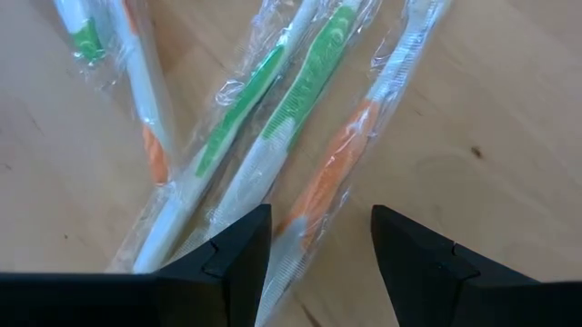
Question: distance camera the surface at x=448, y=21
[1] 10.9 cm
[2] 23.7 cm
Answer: [1] 10.9 cm

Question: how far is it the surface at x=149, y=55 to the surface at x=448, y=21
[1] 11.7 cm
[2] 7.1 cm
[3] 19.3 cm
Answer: [1] 11.7 cm

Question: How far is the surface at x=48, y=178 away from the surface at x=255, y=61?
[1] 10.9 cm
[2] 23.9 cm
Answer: [1] 10.9 cm

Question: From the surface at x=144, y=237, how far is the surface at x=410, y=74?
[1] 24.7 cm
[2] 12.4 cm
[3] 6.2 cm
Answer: [2] 12.4 cm

